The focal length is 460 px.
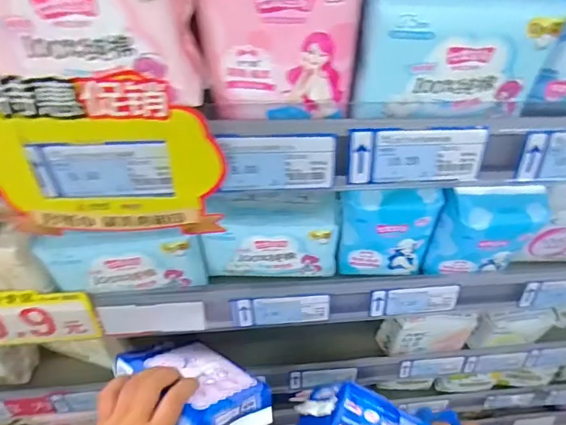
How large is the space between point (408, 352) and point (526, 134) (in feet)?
1.266

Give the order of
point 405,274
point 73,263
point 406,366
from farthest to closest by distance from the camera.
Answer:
point 406,366 → point 405,274 → point 73,263

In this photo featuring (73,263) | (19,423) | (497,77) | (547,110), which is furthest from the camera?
(19,423)

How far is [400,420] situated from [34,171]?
371mm

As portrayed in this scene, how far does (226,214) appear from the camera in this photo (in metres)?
0.417

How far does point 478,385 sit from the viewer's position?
753 millimetres

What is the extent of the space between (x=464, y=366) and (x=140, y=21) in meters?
0.605

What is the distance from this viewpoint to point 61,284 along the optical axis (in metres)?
0.430

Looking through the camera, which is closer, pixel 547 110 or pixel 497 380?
pixel 547 110

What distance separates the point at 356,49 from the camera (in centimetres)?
28.5

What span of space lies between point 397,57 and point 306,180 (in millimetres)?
96

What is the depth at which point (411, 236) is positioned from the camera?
0.421 meters

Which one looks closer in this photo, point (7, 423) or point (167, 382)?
point (167, 382)

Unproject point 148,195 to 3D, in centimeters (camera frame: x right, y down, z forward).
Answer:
(-8.7, -0.9, 31.7)

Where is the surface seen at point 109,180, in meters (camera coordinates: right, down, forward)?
(-0.109, -0.018, 0.312)

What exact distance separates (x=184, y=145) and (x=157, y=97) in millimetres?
32

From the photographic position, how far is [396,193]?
1.314ft

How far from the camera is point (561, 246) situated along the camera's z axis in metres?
0.466

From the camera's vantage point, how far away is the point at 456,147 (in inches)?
12.25

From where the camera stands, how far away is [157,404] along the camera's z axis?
1.322 feet

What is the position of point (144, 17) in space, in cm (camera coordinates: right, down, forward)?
(-6.5, -9.1, 24.4)

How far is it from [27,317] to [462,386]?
672mm

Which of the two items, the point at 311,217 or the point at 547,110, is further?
the point at 311,217
